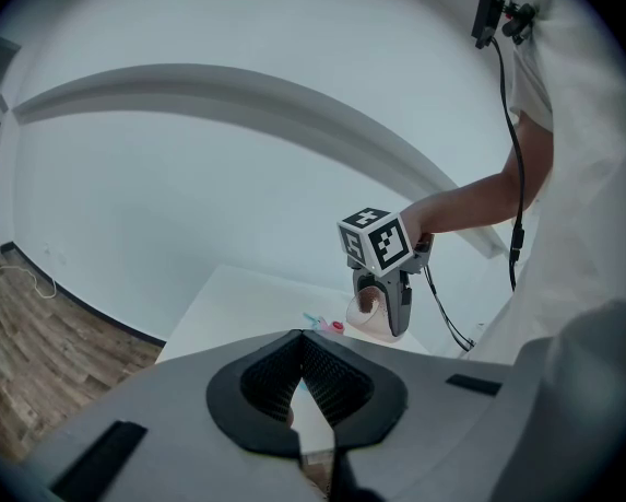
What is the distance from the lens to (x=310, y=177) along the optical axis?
2.198 ft

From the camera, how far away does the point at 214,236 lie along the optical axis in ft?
2.137

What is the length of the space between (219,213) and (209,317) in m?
0.450

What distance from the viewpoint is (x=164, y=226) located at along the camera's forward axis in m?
0.585

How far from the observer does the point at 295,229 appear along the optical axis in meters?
0.721

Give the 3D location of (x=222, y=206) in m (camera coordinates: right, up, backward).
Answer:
(-0.379, 0.190, -0.624)

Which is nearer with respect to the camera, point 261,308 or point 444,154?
point 261,308

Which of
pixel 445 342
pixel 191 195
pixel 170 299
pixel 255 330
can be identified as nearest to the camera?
pixel 255 330

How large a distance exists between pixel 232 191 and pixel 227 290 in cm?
40.0

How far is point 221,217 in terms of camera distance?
2.085 feet

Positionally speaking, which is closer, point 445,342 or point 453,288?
point 453,288

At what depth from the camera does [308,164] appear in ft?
2.139

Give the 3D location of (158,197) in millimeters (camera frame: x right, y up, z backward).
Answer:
(-679, 241, -543)

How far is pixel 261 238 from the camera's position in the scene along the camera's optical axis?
2.298ft

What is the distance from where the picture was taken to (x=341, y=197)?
724mm

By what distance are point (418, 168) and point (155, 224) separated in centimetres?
131.1

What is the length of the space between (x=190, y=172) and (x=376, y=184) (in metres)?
0.836

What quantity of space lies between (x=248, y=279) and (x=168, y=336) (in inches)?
30.34

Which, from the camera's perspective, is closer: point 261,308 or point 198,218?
point 261,308

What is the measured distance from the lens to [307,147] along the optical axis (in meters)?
0.629

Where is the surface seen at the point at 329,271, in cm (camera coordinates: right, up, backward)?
(8.2, -10.4, -81.9)

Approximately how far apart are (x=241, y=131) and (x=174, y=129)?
0.314 m

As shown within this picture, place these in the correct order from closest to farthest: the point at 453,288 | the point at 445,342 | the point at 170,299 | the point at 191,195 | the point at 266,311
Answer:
the point at 266,311 < the point at 191,195 < the point at 170,299 < the point at 453,288 < the point at 445,342
